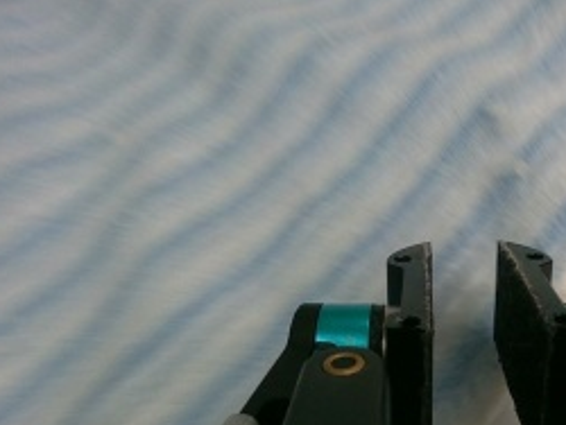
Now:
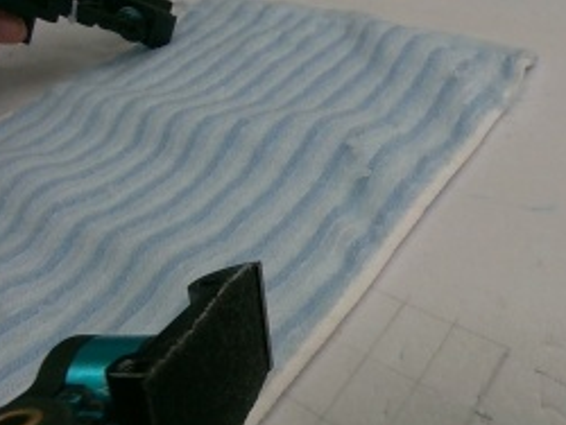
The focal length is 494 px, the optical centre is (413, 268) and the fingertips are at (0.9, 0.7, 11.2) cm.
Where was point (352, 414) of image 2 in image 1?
out of view
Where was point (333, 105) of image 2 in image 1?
[457, 32]
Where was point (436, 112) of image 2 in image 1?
out of view
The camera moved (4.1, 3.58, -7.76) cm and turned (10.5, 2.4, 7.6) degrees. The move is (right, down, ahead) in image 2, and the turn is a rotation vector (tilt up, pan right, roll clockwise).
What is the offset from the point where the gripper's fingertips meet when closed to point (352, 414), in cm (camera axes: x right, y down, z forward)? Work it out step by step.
Match in image 1: out of view, so can't triangulate
Depth ≈ 14.8 cm
Right of the camera = (x - centre x) * depth / focal length = (352 - 413) * 14.8 / 494 = -1.8 cm
Down from the camera = (y - centre y) * depth / focal length = (414 - 268) * 14.8 / 494 = 4.4 cm
Offset = (right, down, depth) - fingertips = (-1.8, 4.4, 14.8) - (0.9, 0.7, 11.2) = (-2.7, 3.7, 3.6) cm
Between the fingers? no
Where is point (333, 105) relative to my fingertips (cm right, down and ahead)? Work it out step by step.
Match in image 1: (457, 32)
Lens distortion: small
Corrected for the turn = (457, 32) rotated by (-10.5, -2.4, -7.6) degrees = (410, 133)
Shift in x = 410 - 333 = 77 px
Pixels from centre = 410 - 413 = -3 px
Depth = (focal length * move right - pixels from centre * move ahead) / shift = (494 * 4.1 - (-3) * (-7.76)) / 77 = (2025.4 - 23.28) / 77 = 2002.12 / 77 = 26.0 cm
Right of the camera = (x - centre x) * depth / focal length = (333 - 413) * 26.0 / 494 = -4.2 cm
Down from the camera = (y - centre y) * depth / focal length = (105 - 268) * 26.0 / 494 = -8.6 cm
Offset = (right, down, depth) - fingertips = (-4.2, -8.6, 26.0) - (0.9, 0.7, 11.2) = (-5.1, -9.3, 14.8) cm
Between the fingers? no
